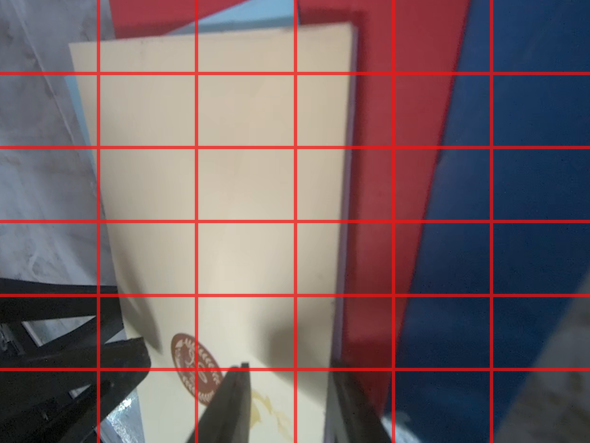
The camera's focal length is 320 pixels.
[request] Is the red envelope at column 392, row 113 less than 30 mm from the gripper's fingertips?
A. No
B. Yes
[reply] A
